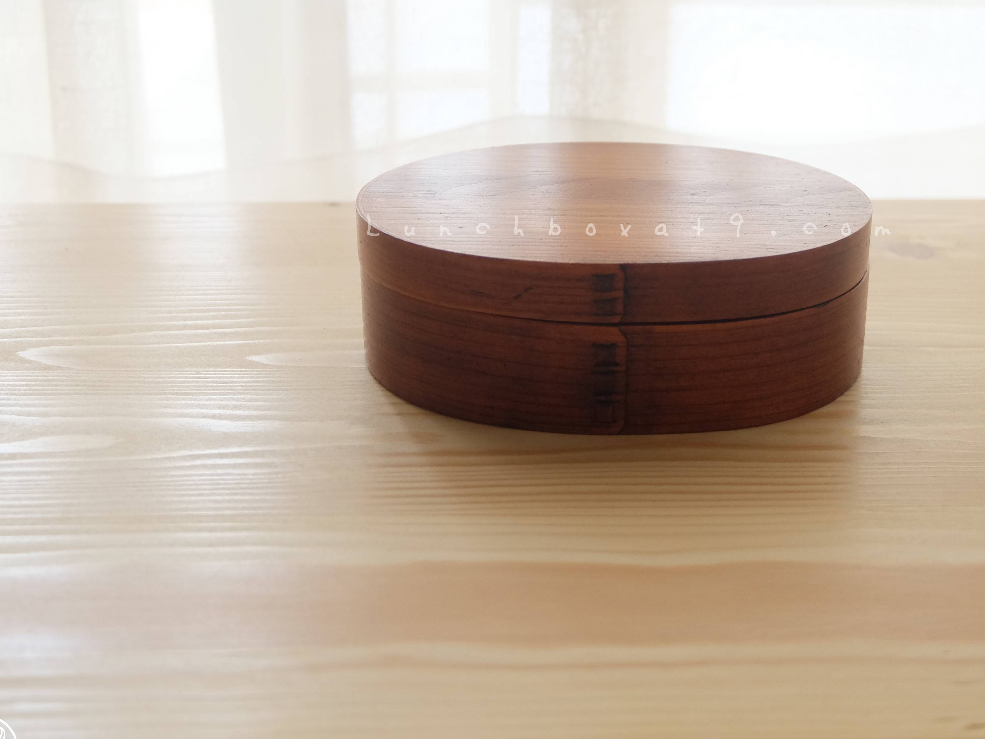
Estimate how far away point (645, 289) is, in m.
0.453
